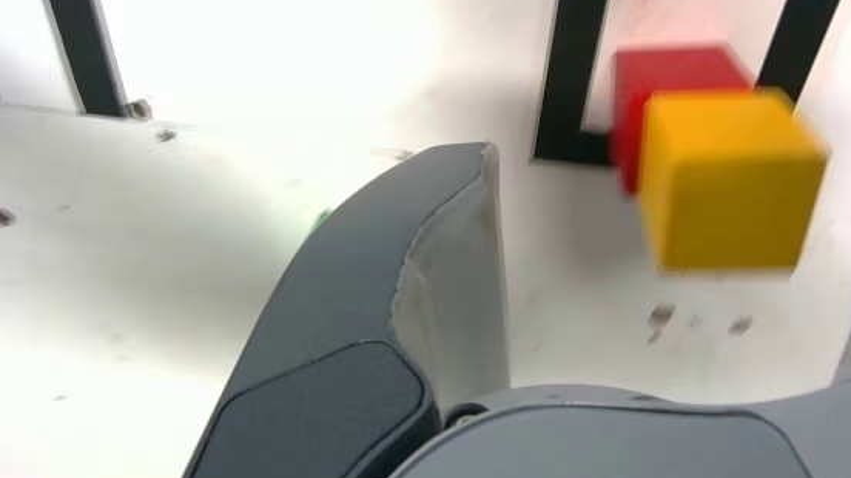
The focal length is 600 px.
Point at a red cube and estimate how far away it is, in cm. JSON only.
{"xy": [645, 73], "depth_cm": 20.3}
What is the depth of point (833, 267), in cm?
27.1
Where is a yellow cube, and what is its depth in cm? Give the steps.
Position in the image: (731, 164)
Endpoints: (640, 178), (820, 178)
Span in pixels = 820 - 640 = 180 px
Physical span: about 5.1 cm
Distance = focal length * physical span / span in pixels = 600 * 5.1 / 180 = 17.0 cm
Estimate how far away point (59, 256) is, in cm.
29.7
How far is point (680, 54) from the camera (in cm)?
21.2
